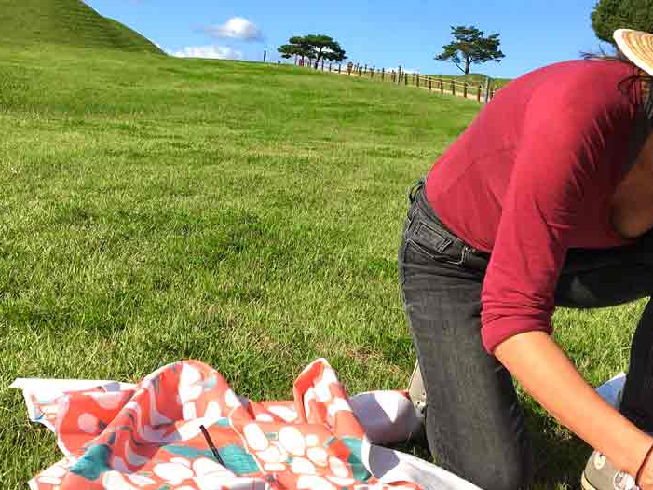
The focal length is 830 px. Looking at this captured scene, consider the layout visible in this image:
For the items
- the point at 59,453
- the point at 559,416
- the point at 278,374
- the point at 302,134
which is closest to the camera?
the point at 559,416

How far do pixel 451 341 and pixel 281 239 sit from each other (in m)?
3.70

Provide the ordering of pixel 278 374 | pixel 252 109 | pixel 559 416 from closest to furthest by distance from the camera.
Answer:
pixel 559 416
pixel 278 374
pixel 252 109

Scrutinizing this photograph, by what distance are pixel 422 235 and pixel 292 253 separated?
10.2 ft

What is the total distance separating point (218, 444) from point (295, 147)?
12.8 meters

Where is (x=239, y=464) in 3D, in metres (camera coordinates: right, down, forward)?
(-0.30, 0.77, 2.88)

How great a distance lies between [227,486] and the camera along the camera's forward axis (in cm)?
250

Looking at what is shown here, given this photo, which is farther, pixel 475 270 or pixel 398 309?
pixel 398 309

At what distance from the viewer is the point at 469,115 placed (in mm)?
32474

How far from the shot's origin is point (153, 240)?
615cm

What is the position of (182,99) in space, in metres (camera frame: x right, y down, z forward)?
(-4.32, -4.35, 24.68)

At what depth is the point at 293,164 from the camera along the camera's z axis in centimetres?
1243

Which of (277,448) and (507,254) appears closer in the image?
(507,254)

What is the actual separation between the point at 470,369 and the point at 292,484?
752 mm

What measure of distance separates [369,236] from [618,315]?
252 centimetres

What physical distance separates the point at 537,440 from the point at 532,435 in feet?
0.35

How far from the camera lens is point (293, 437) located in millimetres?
2989

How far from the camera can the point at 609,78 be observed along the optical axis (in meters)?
2.33

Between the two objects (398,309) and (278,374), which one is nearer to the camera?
(278,374)

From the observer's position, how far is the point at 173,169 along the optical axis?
10.4 meters

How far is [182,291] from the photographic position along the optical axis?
4.93 metres

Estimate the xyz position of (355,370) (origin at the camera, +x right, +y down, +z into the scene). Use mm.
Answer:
(138, 602, 3980)

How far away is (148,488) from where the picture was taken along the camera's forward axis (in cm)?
262
